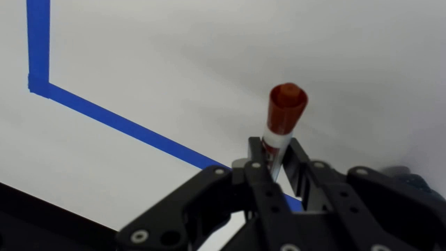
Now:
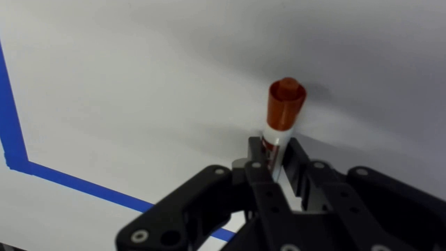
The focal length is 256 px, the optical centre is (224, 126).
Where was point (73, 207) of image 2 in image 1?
[80, 136]
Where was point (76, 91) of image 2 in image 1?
[104, 9]
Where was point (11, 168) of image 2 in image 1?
[31, 91]
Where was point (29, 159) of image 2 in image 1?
[50, 81]
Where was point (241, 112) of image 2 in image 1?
[236, 33]
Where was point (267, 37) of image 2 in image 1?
out of view
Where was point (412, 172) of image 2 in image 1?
[365, 93]
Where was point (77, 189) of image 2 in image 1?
[87, 115]
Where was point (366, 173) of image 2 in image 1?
on the gripper
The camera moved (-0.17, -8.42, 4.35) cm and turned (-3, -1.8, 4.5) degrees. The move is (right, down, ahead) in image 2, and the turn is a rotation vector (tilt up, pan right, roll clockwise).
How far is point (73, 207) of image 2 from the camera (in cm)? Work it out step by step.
Same point in image 1: (80, 136)
Lens distortion: small
Without the rotation = (80, 136) rotated by (3, 1.8, -4.5) degrees = (91, 133)
Parallax in y = 133 − 207 = -74 px
Pixels from centre = 133 − 126 = 7 px
Depth = (focal length × move down − pixels from centre × move ahead) ÷ parallax = (256 × (-8.42) − 7 × 4.35) ÷ (-74) = (-2155.52 − 30.45) ÷ (-74) = -2185.97 ÷ (-74) = 29.5 cm
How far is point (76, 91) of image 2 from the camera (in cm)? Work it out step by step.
Same point in image 1: (104, 9)
Lens distortion: small
Without the rotation = (104, 9) rotated by (3, 1.8, -4.5) degrees = (101, 4)
Parallax in y = 4 − 91 = -87 px
Pixels from centre = 4 − 126 = -122 px
Depth = (focal length × move down − pixels from centre × move ahead) ÷ parallax = (256 × (-8.42) − (-122) × 4.35) ÷ (-87) = (-2155.52 − (-530.7)) ÷ (-87) = -1624.82 ÷ (-87) = 18.7 cm
